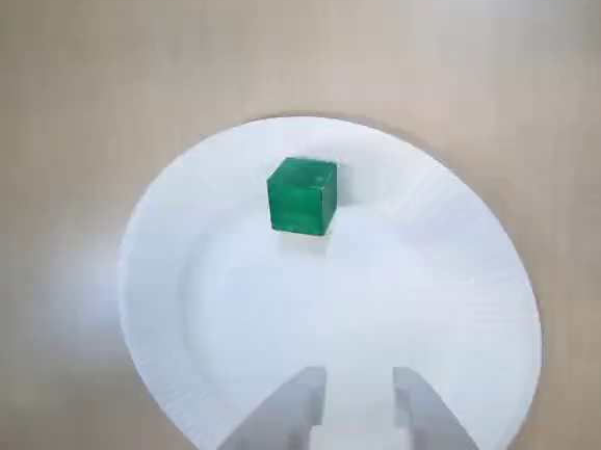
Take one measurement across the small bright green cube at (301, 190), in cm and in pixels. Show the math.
True size ~ 3.0 cm
Opposite edges: (299, 233), (304, 158)
Apparent size = sqrt((304 - 299)**2 + (233 - 158)**2) = 75 px
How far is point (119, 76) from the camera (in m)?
0.159
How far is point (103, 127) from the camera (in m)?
0.167
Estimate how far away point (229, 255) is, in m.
0.170
